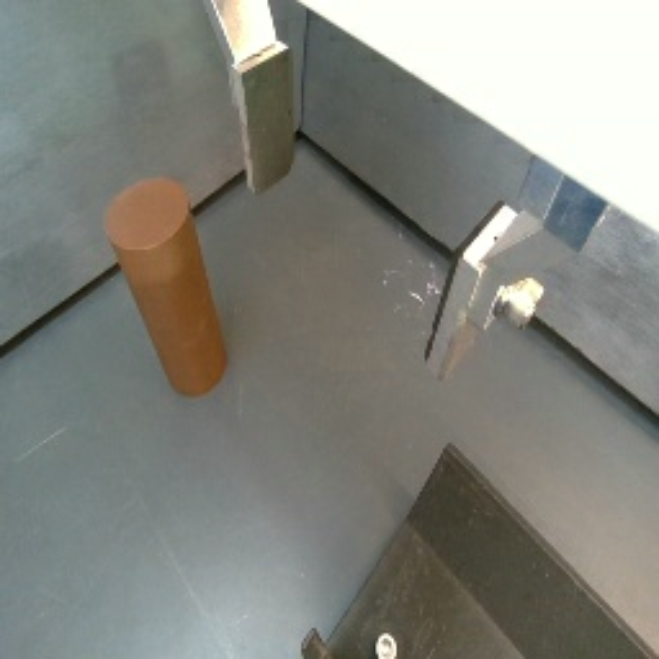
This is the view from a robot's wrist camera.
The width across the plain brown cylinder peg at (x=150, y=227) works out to 1.5 in.
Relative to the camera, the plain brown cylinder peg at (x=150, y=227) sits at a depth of 7.6 in.
